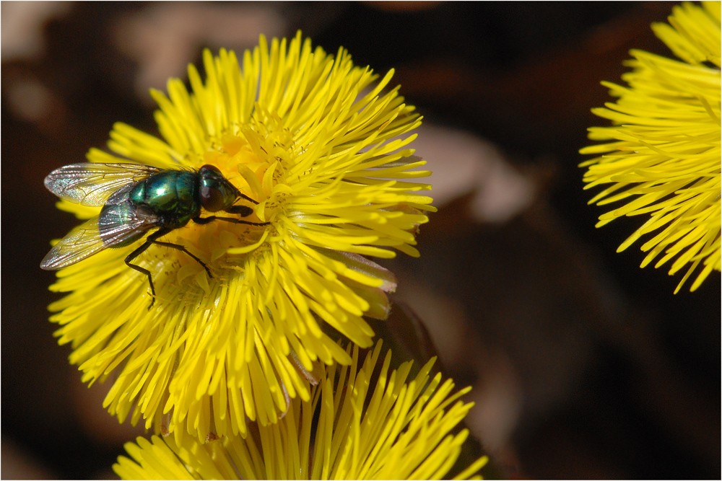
**Question:** For my depth test, please say which of the flower head near <255, 270> and the spot at <55, 51> is the farther object. Answer in a sentence.
**Answer:** The spot at <55, 51> lies farther out.

**Question:** Find the distance between the fly and the camera. Tell me briefly.
**Answer:** Somewhere near 0.041 meters.

**Question:** Quick one: depth of the spot at <588, 34>? Tell me briefly.
**Answer:** About 0.053 meters from the camera.

**Question:** How far off is the spot at <133, 219> from whoever took this picture? Tell me briefly.
**Answer:** Depth: 0.041 meters.

**Question:** For this image, determine the depth of the spot at <45, 404>. Tell me briefly.
**Answer:** Estimated at 0.061 meters.

